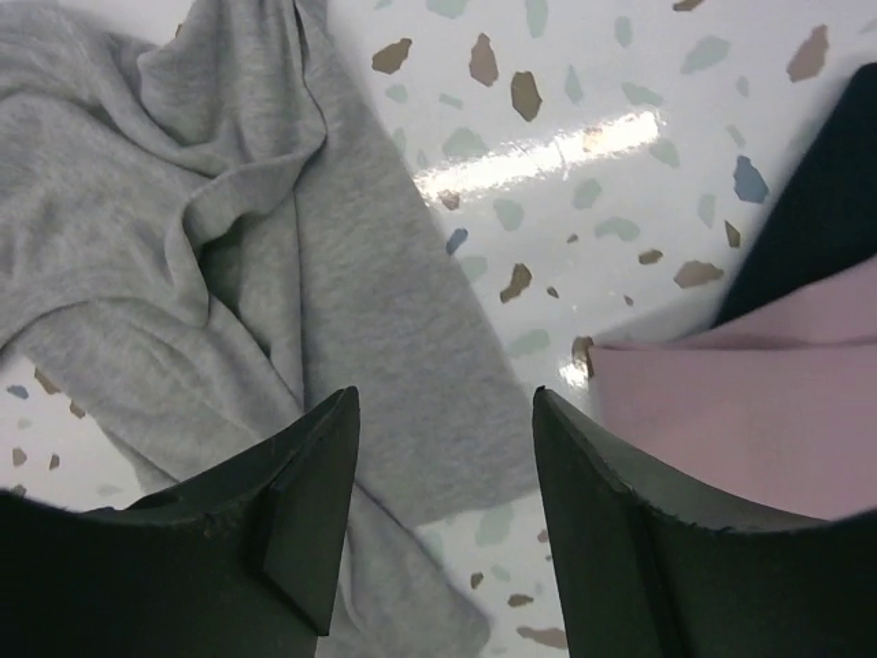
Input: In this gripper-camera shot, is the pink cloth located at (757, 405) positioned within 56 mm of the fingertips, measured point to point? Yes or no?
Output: No.
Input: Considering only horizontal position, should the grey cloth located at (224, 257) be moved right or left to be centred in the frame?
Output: right
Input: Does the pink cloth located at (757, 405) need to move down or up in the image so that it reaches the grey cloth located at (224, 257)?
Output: up
